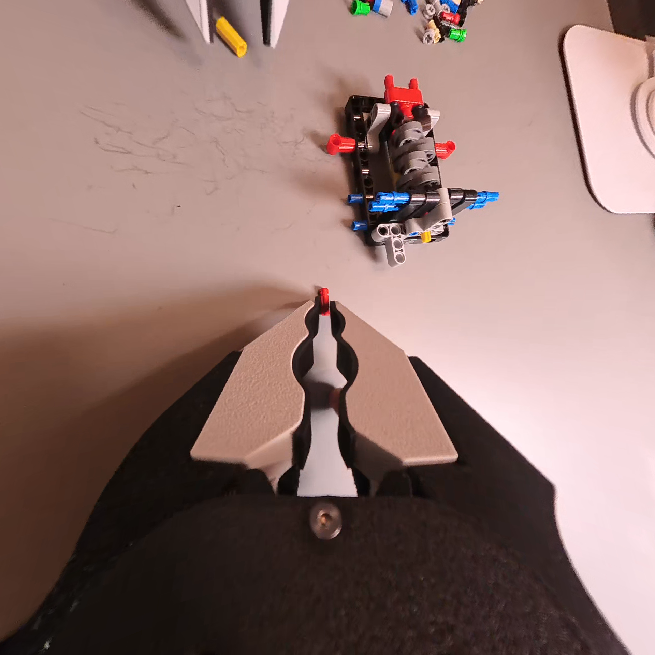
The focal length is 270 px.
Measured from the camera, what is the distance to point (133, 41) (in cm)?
14.1

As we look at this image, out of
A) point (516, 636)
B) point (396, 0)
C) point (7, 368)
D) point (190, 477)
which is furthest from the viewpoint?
point (396, 0)

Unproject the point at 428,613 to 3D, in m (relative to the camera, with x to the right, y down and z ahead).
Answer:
(0.015, 0.041, 0.040)

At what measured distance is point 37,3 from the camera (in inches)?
5.15

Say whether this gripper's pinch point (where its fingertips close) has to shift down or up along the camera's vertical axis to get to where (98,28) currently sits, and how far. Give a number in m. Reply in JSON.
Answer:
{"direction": "up", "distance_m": 0.135}

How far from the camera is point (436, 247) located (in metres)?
0.183

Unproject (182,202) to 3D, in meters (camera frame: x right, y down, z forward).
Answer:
(-0.075, -0.065, 0.141)

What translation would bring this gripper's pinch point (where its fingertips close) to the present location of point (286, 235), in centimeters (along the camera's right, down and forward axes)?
(-2.3, -3.8, 0.3)

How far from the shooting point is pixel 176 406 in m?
0.076

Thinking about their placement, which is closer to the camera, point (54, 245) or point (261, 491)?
point (261, 491)

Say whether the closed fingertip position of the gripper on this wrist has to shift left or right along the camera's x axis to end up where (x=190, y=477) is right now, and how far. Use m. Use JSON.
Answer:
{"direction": "left", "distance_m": 0.030}

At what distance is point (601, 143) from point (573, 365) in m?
0.194

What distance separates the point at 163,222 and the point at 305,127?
0.100 m

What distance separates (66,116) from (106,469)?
16.6 cm

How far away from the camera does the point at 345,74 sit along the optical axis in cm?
17.5

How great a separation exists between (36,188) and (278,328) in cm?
13.1

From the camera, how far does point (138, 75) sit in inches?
5.54

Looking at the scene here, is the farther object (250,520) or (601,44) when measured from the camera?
(601,44)

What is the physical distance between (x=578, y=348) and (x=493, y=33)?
9.98 inches

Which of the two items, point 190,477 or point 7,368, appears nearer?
point 190,477

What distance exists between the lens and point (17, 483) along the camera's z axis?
0.373 feet

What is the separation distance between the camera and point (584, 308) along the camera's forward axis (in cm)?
21.5

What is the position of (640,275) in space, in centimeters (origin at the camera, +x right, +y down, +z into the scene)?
(27.1, -4.5, 23.8)

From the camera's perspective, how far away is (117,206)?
0.437 feet

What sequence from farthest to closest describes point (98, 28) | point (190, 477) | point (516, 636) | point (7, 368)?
point (98, 28), point (7, 368), point (190, 477), point (516, 636)

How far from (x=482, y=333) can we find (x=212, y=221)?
181 mm

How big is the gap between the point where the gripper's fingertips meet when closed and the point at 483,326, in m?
0.113
